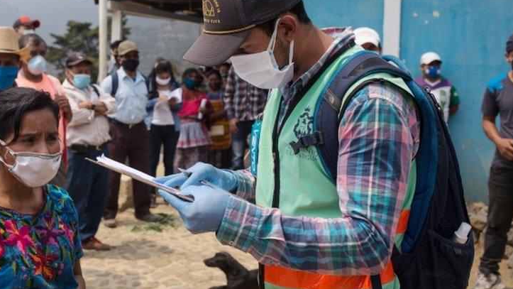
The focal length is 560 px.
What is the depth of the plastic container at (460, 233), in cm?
156.6
